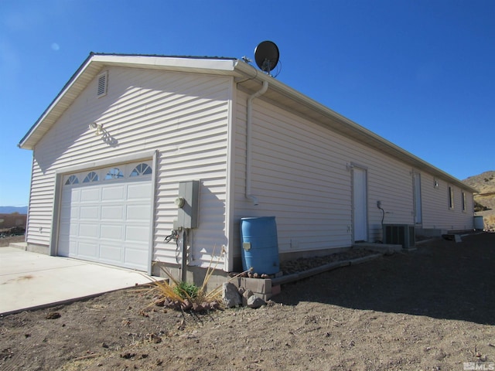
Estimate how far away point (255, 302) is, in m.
4.453
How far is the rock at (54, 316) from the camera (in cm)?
418.8
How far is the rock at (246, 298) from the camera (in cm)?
459.4
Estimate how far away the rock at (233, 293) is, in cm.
459.8
